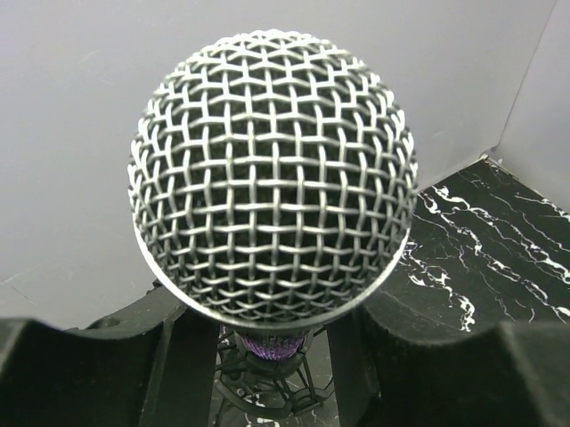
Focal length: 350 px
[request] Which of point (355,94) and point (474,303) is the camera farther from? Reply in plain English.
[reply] Point (474,303) lies farther out.
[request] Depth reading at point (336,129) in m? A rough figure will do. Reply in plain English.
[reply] Somewhere near 0.06 m.
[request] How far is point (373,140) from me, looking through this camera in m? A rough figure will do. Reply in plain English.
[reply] Its depth is about 0.06 m.
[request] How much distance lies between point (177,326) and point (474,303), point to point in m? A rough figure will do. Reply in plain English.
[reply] I get 0.53 m.
